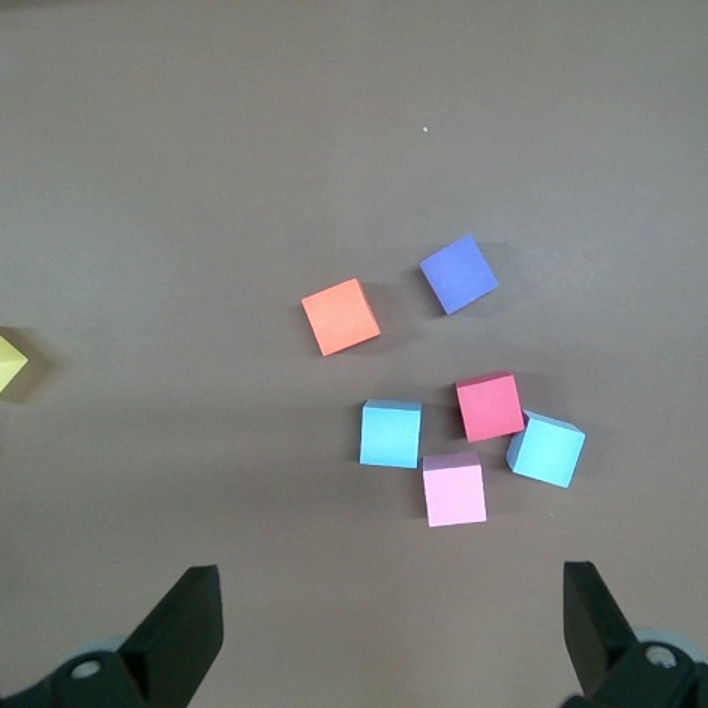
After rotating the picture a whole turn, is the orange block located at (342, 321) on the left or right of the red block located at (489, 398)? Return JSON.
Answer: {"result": "left"}
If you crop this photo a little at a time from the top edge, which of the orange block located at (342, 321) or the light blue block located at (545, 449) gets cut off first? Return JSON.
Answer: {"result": "the orange block"}
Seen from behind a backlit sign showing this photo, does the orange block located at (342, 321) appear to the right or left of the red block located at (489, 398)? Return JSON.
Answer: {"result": "right"}
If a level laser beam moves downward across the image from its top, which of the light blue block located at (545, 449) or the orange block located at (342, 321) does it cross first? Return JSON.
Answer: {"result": "the orange block"}
